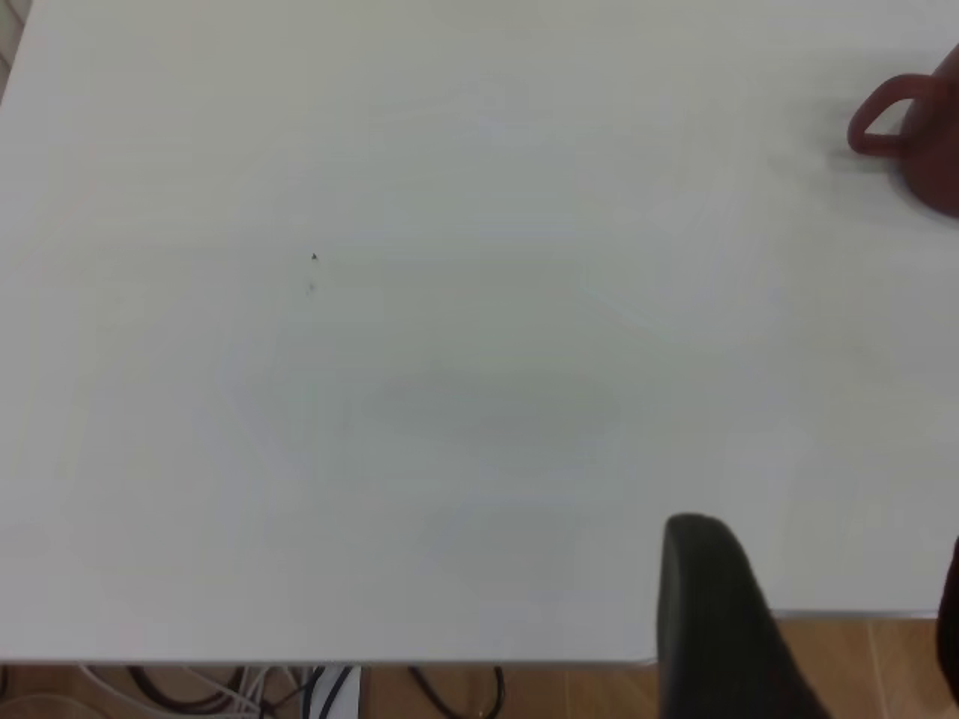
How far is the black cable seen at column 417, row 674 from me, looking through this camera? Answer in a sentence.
The black cable seen at column 417, row 674 sits about 1.276 meters away.

